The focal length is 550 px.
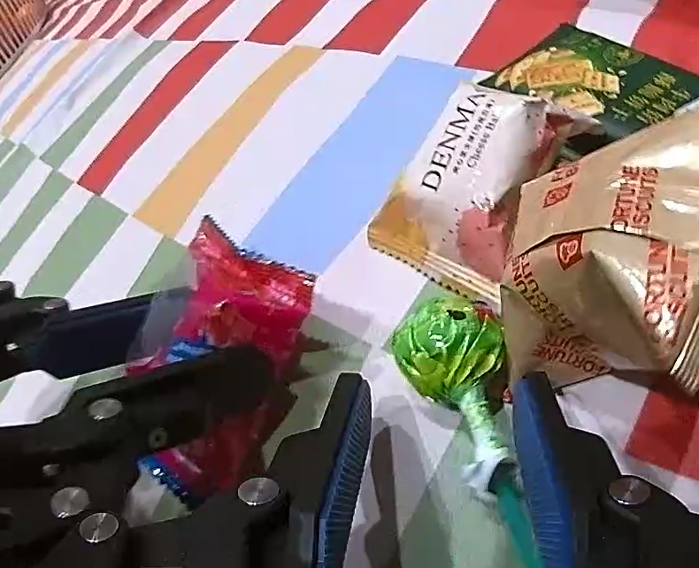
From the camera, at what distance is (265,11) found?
0.922 ft

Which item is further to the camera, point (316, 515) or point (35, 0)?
point (35, 0)

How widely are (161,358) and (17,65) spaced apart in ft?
1.686

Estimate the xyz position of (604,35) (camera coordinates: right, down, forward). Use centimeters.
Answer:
(9.4, -9.4, 17.4)

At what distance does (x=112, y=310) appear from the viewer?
0.144 m

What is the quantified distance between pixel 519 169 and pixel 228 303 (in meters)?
0.079

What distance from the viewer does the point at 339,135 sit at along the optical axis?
0.197 meters

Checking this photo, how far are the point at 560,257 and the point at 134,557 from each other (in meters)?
0.086

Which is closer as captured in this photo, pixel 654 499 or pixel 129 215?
pixel 654 499

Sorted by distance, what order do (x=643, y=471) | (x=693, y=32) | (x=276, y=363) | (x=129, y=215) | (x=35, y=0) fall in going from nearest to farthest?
(x=643, y=471) → (x=276, y=363) → (x=693, y=32) → (x=129, y=215) → (x=35, y=0)

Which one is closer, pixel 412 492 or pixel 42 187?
pixel 412 492

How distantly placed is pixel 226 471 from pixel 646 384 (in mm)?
107

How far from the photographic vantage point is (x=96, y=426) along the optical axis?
0.324 feet

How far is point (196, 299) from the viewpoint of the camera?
13.8 centimetres

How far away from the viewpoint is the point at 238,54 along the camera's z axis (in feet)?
0.857

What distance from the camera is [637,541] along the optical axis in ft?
0.194

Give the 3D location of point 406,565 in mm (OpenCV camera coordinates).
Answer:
(11, 66, 114)

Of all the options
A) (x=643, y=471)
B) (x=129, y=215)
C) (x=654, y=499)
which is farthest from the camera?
(x=129, y=215)

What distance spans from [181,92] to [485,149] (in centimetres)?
19.0

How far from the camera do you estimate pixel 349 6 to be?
0.815ft

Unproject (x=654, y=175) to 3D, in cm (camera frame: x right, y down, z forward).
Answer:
(5.2, -1.8, 8.2)

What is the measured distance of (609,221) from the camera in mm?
84
